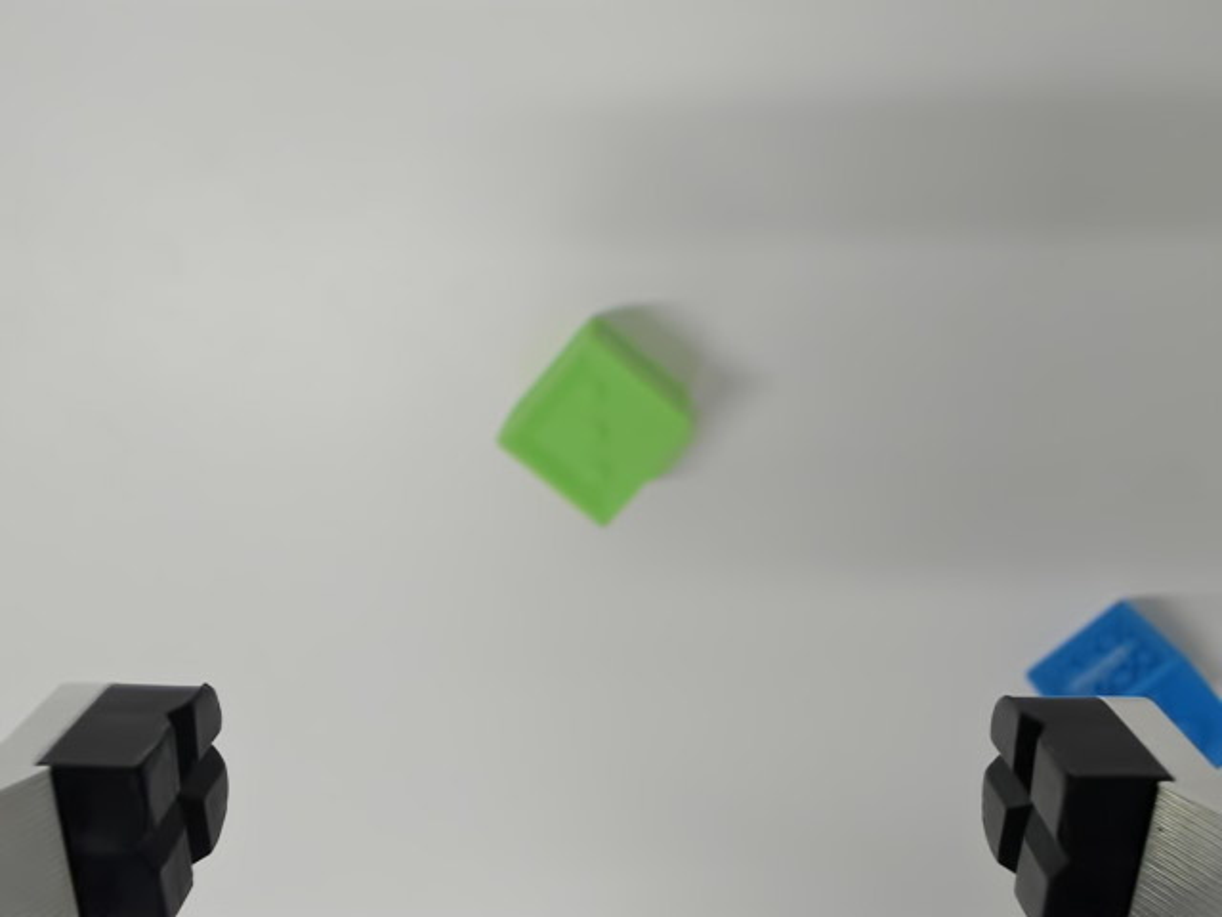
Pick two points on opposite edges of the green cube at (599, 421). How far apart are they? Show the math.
Real size ≈ 5.7 cm
Edges: (544, 375), (661, 473)
Size in the image = √((661 - 544)² + (473 - 375)²) = 153 px
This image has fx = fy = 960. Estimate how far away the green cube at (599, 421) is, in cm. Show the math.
Distance = focal length · real size / size in the image = 960 · 5.7 / 153 = 35.8 cm
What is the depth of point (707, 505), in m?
0.421
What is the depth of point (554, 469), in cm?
36.7
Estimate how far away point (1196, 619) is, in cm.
42.9
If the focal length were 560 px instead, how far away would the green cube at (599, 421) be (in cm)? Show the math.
Distance = focal length · real size / size in the image = 560 · 5.7 / 153 = 20.9 cm
